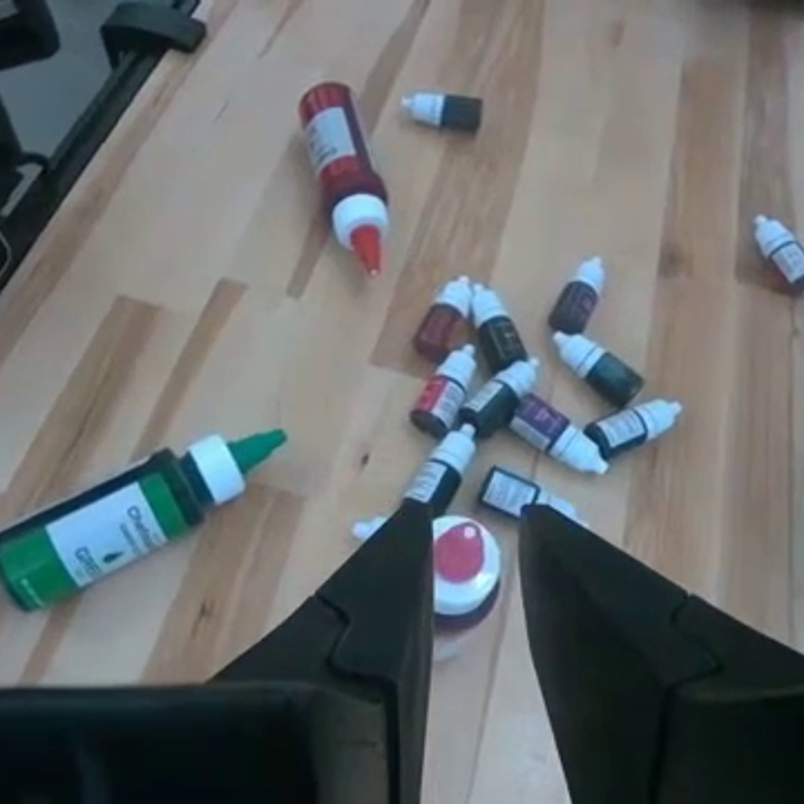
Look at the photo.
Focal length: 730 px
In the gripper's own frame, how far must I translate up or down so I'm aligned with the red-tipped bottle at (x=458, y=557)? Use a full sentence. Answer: The gripper's vertical error to the red-tipped bottle at (x=458, y=557), expressed in its own frame, is 0.059 meters down.
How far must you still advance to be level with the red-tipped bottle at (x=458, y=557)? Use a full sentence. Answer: Moving straight along its axis, the tool tip reaches the level of the red-tipped bottle at (x=458, y=557) after 0.085 meters.
